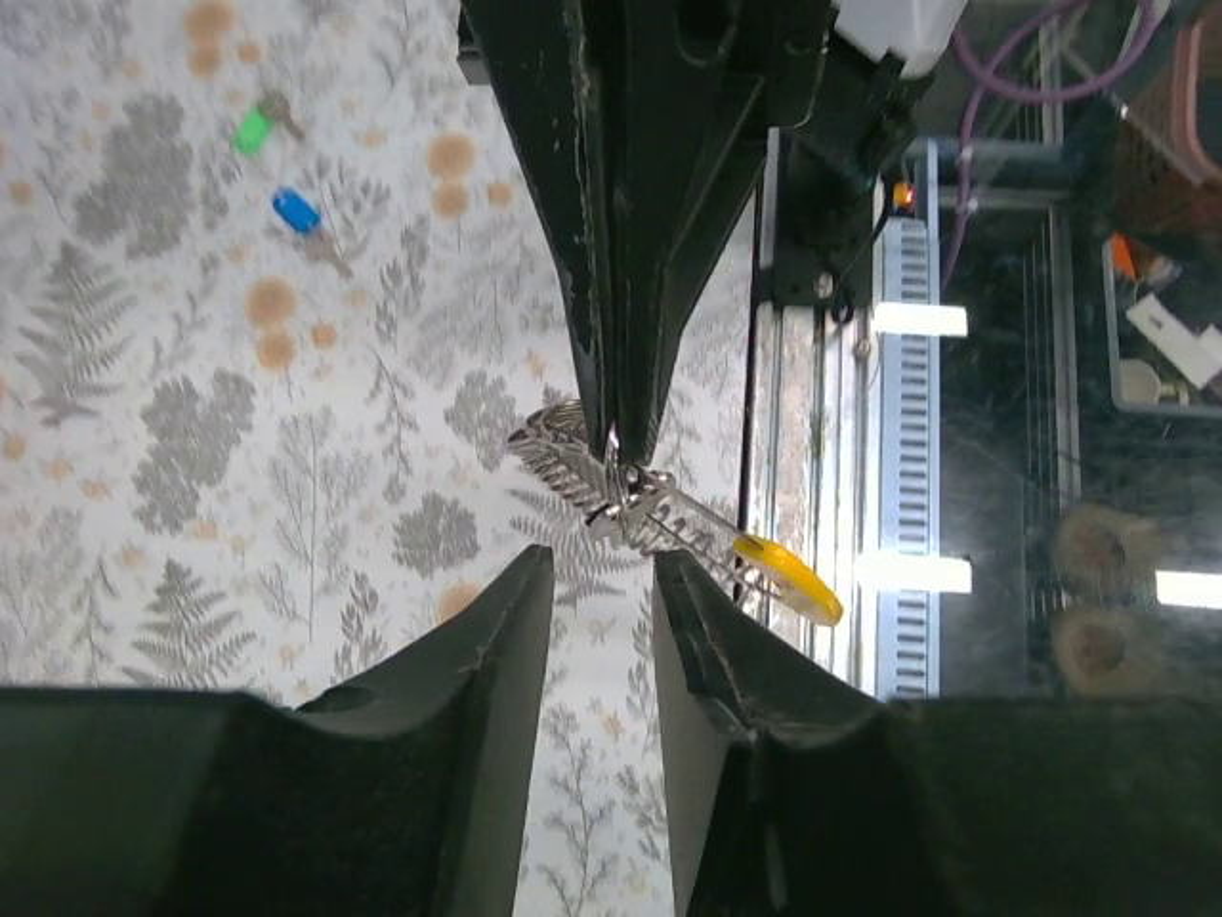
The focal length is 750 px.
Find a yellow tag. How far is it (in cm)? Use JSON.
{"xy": [799, 587], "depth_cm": 18.0}
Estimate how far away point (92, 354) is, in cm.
57.0
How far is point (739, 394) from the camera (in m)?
0.529
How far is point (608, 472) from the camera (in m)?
0.155
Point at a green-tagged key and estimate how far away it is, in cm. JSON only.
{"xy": [252, 132], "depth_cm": 60.3}
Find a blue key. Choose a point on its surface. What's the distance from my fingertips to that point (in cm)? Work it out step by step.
Where the fingertips would meet: at (596, 561), depth ≈ 14.9 cm
Blue key: at (291, 205), depth ≈ 57.6 cm
Ahead = object depth − fingertip depth = 57.6 − 14.9 = 42.7 cm
Right of the fingertips ≈ -25.0 cm
Down from the fingertips ≈ -22.4 cm
Straight-line distance = √(ahead² + right² + down²) = √(42.7² + (-25.0)² + (-22.4)²) = 54.3 cm
